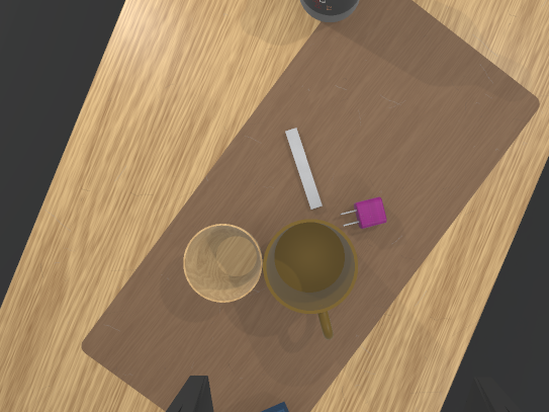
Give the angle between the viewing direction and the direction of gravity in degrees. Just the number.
5
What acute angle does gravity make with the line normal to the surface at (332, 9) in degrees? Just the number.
90
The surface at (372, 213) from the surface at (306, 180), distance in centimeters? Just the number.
8
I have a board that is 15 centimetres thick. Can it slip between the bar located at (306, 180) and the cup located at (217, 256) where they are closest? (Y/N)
N
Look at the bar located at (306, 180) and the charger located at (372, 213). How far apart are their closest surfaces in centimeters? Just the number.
2
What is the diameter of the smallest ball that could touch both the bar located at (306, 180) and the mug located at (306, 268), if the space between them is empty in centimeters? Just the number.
1
